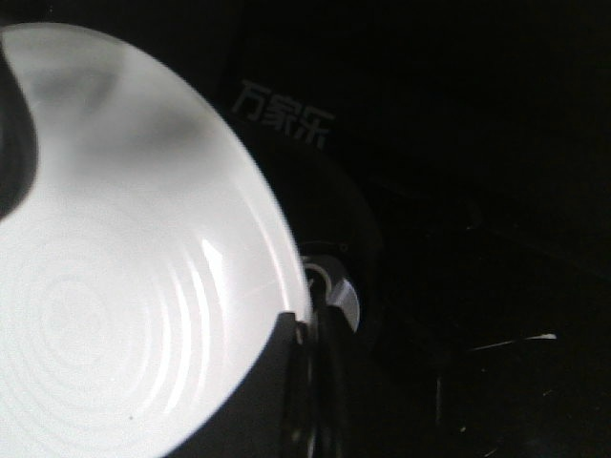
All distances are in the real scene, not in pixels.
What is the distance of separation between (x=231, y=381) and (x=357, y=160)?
9.7cm

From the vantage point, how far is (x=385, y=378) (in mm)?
82

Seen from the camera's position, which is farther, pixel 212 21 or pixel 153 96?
pixel 212 21

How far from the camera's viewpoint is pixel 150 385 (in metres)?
0.154

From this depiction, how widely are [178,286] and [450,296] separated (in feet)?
0.339

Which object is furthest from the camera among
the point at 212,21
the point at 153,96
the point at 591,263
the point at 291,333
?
the point at 212,21

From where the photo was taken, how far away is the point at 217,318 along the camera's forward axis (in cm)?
14.8

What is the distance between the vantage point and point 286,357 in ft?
0.292

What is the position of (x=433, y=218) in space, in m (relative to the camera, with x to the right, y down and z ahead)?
(0.052, 0.000, 0.185)

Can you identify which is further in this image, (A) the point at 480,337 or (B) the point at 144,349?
(A) the point at 480,337

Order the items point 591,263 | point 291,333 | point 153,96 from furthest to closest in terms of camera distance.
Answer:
point 591,263 → point 153,96 → point 291,333

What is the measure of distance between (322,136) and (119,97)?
83 mm

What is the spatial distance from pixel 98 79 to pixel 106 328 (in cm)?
7.9

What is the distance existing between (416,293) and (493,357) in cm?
3.6

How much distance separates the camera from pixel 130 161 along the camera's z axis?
0.148m

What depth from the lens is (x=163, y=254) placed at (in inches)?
5.95

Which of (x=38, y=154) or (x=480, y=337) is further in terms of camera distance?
(x=480, y=337)

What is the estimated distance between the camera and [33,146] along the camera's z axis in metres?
0.127

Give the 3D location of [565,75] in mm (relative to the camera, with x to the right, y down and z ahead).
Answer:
(96, -52, 173)

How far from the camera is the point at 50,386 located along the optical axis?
15.9 cm

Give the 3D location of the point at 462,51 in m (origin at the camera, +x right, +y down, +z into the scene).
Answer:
(0.061, -0.064, 0.180)

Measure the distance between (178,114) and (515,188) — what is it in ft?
0.409

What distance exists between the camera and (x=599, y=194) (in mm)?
171
